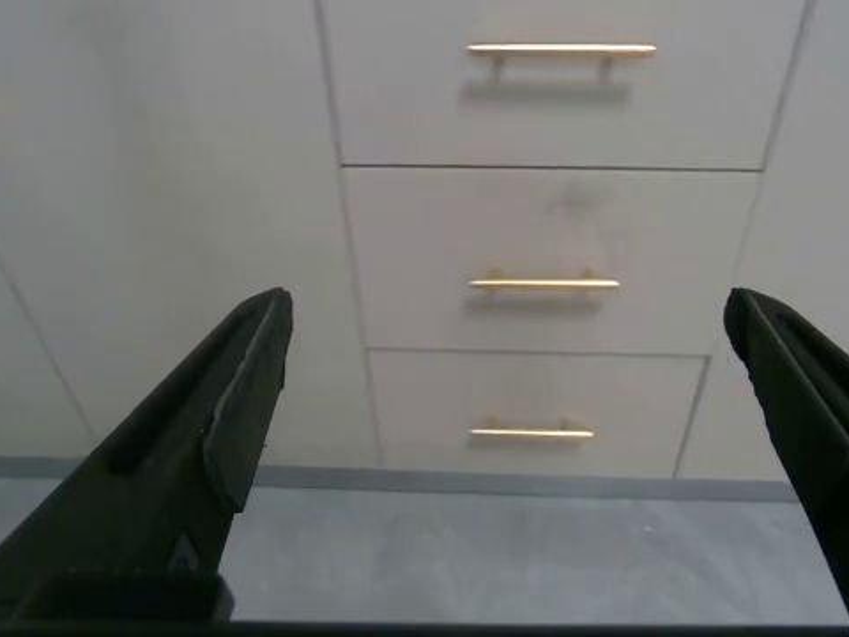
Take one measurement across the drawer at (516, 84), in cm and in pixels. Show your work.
Actual size ≈ 37.8 cm
Edge pixels: (335, 84), (782, 84)
Size in pixels = 782 - 335 = 447 px
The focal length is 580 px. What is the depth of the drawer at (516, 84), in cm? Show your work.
Depth = focal length · actual size / size in pixels = 580 · 37.8 / 447 = 49.0 cm
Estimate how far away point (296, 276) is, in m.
0.62
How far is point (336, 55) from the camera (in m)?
0.48
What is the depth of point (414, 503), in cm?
81.6
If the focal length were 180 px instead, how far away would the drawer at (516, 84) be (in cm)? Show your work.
Depth = focal length · actual size / size in pixels = 180 · 37.8 / 447 = 15.2 cm
